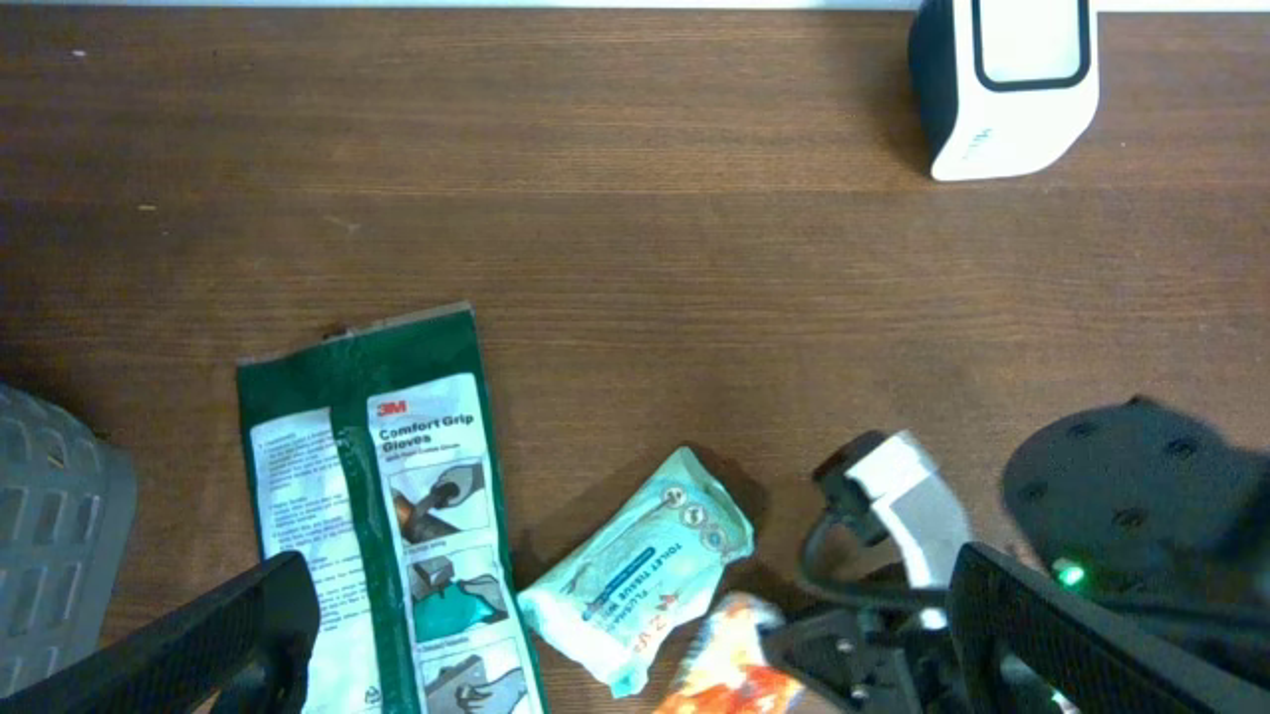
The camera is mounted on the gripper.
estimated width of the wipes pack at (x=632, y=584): 6 centimetres.
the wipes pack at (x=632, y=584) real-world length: 12 centimetres.
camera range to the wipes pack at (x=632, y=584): 32 centimetres.
